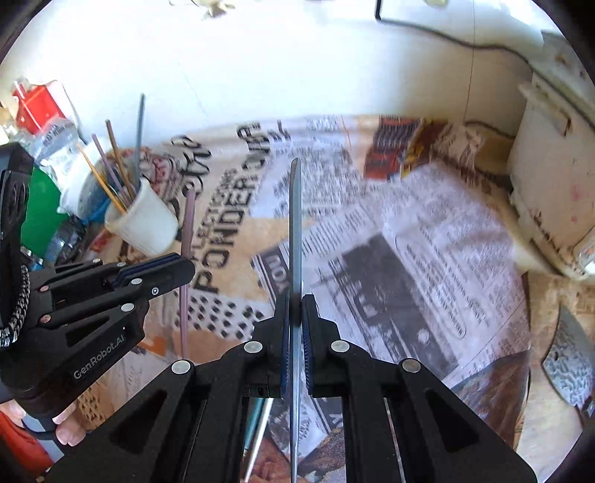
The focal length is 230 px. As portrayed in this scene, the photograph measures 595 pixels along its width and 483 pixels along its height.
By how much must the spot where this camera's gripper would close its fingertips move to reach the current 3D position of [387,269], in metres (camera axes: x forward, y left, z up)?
(0.093, -0.098, 0.012)

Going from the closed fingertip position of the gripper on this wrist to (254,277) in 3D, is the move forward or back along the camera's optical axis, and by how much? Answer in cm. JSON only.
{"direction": "forward", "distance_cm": 12.6}

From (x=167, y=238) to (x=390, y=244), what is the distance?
30.3cm

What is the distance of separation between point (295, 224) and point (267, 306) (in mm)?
131

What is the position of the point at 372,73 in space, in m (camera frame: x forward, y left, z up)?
(0.236, -0.112, 0.238)

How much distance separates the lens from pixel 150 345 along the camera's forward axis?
0.781 ft

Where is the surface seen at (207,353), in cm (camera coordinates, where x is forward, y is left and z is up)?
(22.1, 9.2, -11.8)

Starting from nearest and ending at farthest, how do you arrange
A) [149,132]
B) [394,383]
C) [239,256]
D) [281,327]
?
[394,383] → [281,327] → [239,256] → [149,132]

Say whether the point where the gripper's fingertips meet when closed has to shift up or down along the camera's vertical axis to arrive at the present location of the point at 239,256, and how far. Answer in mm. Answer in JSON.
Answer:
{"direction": "up", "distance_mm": 24}

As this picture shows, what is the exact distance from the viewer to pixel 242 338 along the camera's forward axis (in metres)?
0.222

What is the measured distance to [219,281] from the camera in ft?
0.867

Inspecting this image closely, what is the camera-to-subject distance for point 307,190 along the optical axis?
0.994 feet

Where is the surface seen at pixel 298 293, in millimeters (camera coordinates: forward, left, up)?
(121, -4, -26)

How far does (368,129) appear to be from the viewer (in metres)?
0.297

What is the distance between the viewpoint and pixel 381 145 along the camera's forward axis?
320mm

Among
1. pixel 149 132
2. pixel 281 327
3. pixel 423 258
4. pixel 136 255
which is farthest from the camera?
pixel 149 132

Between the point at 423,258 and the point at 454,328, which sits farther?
the point at 423,258

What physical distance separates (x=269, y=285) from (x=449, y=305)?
0.638 ft

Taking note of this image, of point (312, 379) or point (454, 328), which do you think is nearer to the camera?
point (312, 379)

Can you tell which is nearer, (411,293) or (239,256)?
(411,293)

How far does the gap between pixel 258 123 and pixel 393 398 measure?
1.201 feet

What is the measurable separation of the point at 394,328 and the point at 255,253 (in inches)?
6.87

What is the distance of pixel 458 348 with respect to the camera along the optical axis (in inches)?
6.35

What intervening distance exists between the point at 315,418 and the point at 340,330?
90mm

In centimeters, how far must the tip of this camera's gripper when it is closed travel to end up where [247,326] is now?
12.0

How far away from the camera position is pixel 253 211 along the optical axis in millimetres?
307

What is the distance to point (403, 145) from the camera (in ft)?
1.017
